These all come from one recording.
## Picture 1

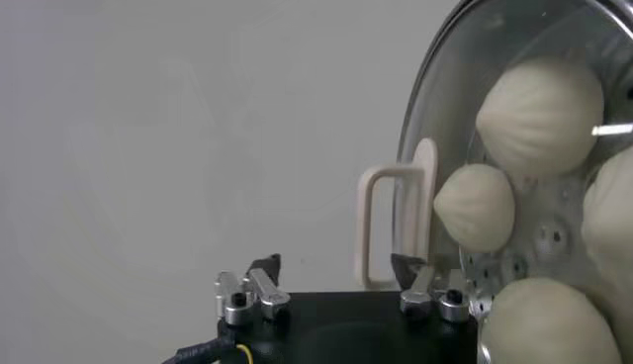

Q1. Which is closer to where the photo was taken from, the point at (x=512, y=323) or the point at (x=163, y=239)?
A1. the point at (x=512, y=323)

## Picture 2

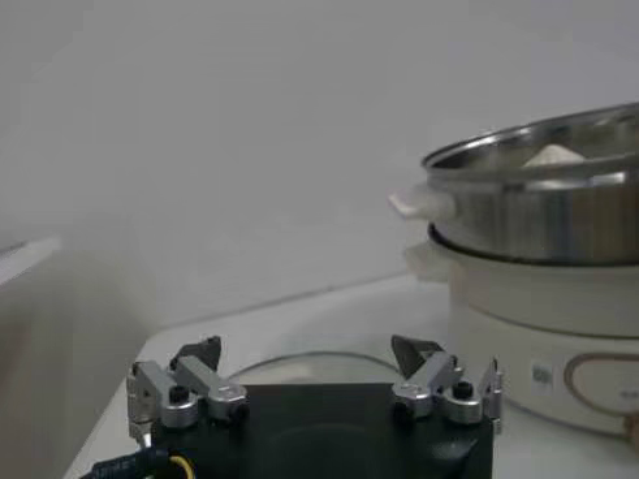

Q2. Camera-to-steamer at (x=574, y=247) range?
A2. 0.305 metres

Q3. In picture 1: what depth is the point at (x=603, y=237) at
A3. 0.136 metres

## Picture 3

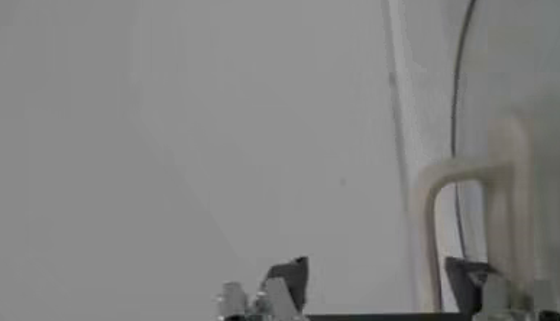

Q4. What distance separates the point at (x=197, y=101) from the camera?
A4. 0.524 metres

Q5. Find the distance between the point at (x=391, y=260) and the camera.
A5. 0.546 metres

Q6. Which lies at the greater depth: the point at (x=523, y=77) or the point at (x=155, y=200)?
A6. the point at (x=155, y=200)

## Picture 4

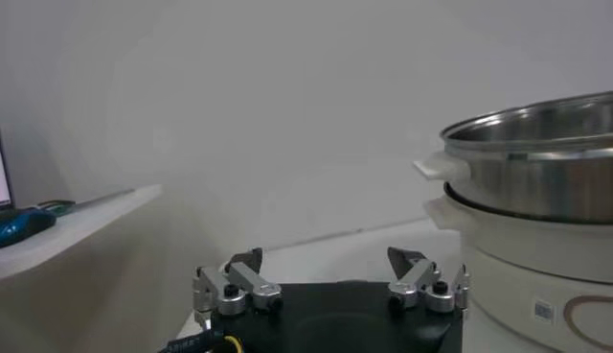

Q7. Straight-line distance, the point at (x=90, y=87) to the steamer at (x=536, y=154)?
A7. 0.799 metres

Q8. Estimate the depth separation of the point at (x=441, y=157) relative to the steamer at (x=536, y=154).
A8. 0.103 metres

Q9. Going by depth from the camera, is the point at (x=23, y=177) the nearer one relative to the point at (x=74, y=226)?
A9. nope

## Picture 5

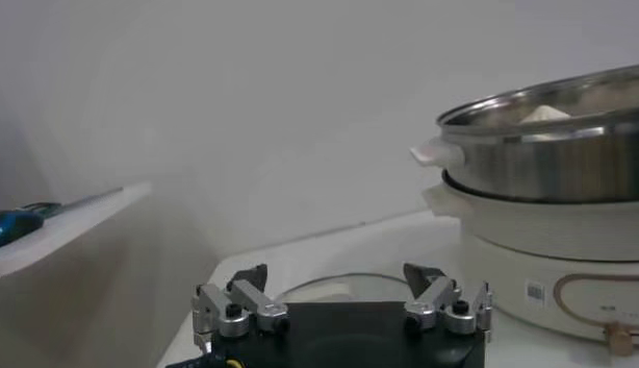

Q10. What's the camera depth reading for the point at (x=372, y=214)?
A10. 0.745 metres

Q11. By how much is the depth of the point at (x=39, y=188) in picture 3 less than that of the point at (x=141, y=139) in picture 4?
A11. 0.160 metres

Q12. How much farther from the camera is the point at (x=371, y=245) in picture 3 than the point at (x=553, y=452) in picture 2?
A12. 0.207 metres

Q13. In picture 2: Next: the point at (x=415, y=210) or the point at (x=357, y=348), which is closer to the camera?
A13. the point at (x=415, y=210)

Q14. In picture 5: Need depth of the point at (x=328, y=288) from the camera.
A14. 0.528 metres

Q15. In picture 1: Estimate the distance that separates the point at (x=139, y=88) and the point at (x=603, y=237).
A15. 0.580 metres

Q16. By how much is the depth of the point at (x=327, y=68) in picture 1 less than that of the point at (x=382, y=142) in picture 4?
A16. 0.168 metres

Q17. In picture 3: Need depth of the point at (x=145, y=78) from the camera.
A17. 0.521 metres

